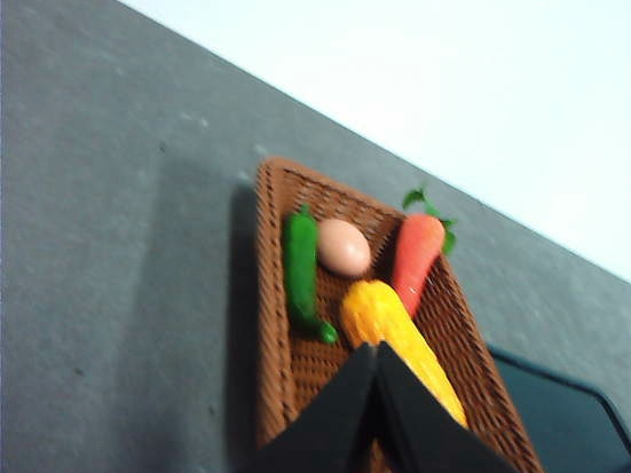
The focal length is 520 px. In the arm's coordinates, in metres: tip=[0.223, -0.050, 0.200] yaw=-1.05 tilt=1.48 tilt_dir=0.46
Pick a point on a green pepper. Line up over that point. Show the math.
Green pepper: at (304, 273)
Where the gripper would land: below the image
Gap right in the image ≈ 0.019 m
Gap up in the image ≈ 0.231 m
Image right, in the arm's axes = (cos(yaw), sin(yaw)) = (cos(-1.05), sin(-1.05)) = (0.498, -0.867)
Image up, in the arm's axes = (-sin(yaw), cos(yaw)) = (0.867, 0.498)
Move = gap right * image right + gap up * image up = 0.019 * (0.498, -0.867) + 0.231 * (0.867, 0.498) = (0.210, 0.099) m
Goal = tip + move = (0.223, -0.050) + (0.210, 0.099) = (0.433, 0.049) m
Distance to move = sqrt(0.210^2 + 0.099^2) = 0.232 m
Lined up before moving (within 0.02 m)? 0.232 >= 0.02, so no
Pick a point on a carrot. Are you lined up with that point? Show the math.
Carrot: at (415, 258)
Where the gripper would land: below the image
Gap right in the image ≈ 0.109 m
Gap up in the image ≈ 0.301 m
Image right, in the arm's axes = (cos(yaw), sin(yaw)) = (cos(-1.05), sin(-1.05)) = (0.498, -0.867)
Image up, in the arm's axes = (-sin(yaw), cos(yaw)) = (0.867, 0.498)
Move = gap right * image right + gap up * image up = 0.109 * (0.498, -0.867) + 0.301 * (0.867, 0.498) = (0.315, 0.055) m
Goal = tip + move = (0.223, -0.050) + (0.315, 0.055) = (0.538, 0.005) m
Distance to move = sqrt(0.315^2 + 0.055^2) = 0.320 m
Lined up (within 0.02 m)? 0.320 >= 0.02, so no
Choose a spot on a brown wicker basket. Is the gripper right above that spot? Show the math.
Brown wicker basket: at (276, 334)
Where the gripper would land: below the image
Gap right in the image ≈ 0.006 m
Gap up in the image ≈ 0.131 m
Image right, in the arm's axes = (cos(yaw), sin(yaw)) = (cos(-1.05), sin(-1.05)) = (0.498, -0.867)
Image up, in the arm's axes = (-sin(yaw), cos(yaw)) = (0.867, 0.498)
Move = gap right * image right + gap up * image up = 0.006 * (0.498, -0.867) + 0.131 * (0.867, 0.498) = (0.117, 0.060) m
Goal = tip + move = (0.223, -0.050) + (0.117, 0.060) = (0.340, 0.010) m
Distance to move = sqrt(0.117^2 + 0.060^2) = 0.131 m
Lined up (within 0.02 m)? 0.131 >= 0.02, so no
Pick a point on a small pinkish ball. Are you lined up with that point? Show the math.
Small pinkish ball: at (341, 247)
Where the gripper would land: below the image
Gap right in the image ≈ 0.045 m
Gap up in the image ≈ 0.281 m
Image right, in the arm's axes = (cos(yaw), sin(yaw)) = (cos(-1.05), sin(-1.05)) = (0.498, -0.867)
Image up, in the arm's axes = (-sin(yaw), cos(yaw)) = (0.867, 0.498)
Move = gap right * image right + gap up * image up = 0.045 * (0.498, -0.867) + 0.281 * (0.867, 0.498) = (0.266, 0.101) m
Goal = tip + move = (0.223, -0.050) + (0.266, 0.101) = (0.489, 0.051) m
Distance to move = sqrt(0.266^2 + 0.101^2) = 0.285 m
Lined up (within 0.02 m)? 0.285 >= 0.02, so no
